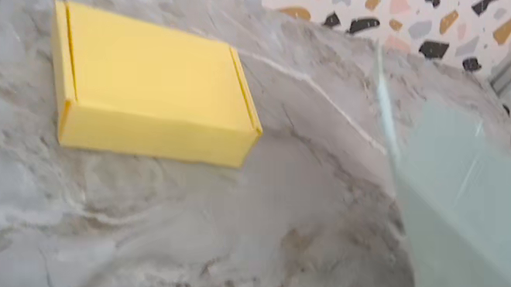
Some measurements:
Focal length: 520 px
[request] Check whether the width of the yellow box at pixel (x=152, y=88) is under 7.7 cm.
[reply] No.
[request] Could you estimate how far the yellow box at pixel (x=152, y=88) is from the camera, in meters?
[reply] 0.399
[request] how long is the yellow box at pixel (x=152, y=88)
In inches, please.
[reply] 6.2
